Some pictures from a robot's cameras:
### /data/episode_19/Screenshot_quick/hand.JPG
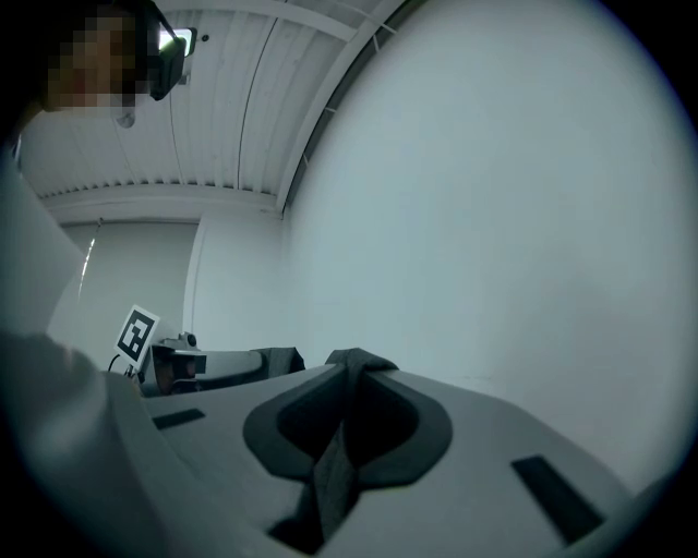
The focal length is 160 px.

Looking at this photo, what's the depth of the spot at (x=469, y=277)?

0.290 m

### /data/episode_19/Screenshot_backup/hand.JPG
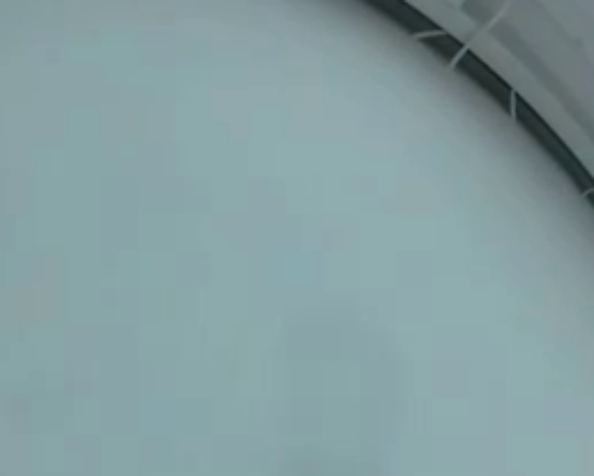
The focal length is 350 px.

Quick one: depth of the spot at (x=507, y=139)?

1.381 m

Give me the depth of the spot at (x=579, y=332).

0.996 m

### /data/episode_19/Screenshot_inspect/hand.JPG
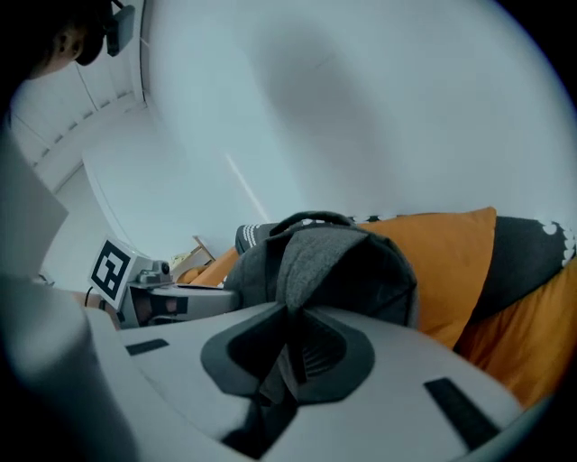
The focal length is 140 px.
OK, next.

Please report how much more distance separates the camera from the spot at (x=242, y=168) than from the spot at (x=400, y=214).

0.306 m

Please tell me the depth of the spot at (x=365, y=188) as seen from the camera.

0.300 m

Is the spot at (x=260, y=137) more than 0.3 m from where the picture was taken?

Yes

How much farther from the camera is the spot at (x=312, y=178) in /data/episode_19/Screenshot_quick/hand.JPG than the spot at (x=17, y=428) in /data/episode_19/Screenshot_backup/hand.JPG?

1.014 m

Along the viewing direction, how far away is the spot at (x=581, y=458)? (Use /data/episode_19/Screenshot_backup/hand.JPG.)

0.722 m

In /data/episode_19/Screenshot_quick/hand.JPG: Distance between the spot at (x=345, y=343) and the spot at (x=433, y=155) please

0.733 m

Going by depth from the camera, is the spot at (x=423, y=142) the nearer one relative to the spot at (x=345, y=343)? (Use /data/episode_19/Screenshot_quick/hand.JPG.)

Yes

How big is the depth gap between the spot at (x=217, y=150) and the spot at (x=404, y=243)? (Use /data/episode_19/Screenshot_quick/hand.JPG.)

0.729 m

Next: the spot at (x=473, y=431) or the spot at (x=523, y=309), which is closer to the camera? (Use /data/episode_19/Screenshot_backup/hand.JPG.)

The spot at (x=473, y=431)

